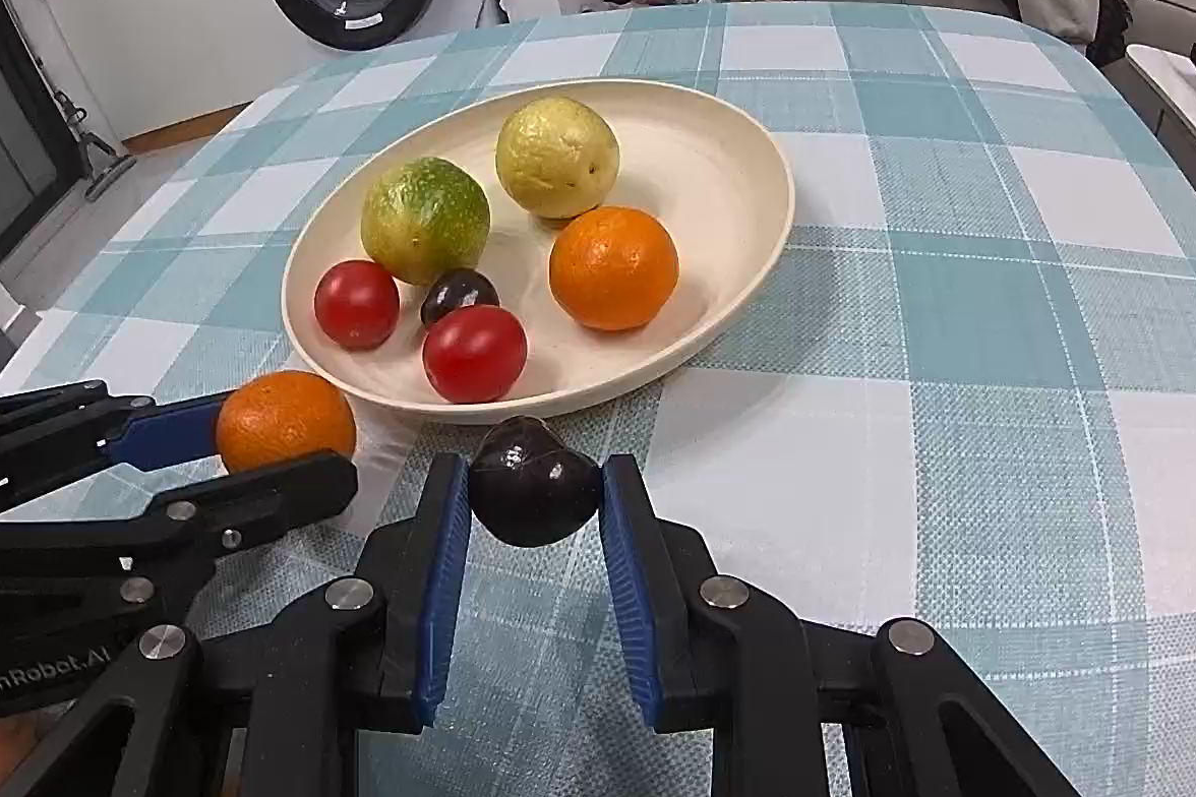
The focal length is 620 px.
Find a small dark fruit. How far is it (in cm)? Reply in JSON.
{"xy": [533, 490], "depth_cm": 10.8}
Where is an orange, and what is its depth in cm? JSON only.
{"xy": [612, 265], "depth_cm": 17.1}
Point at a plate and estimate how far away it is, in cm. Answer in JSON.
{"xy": [697, 164], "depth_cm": 23.1}
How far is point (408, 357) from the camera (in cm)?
20.1
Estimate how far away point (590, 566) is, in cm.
13.9
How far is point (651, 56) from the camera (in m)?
0.333
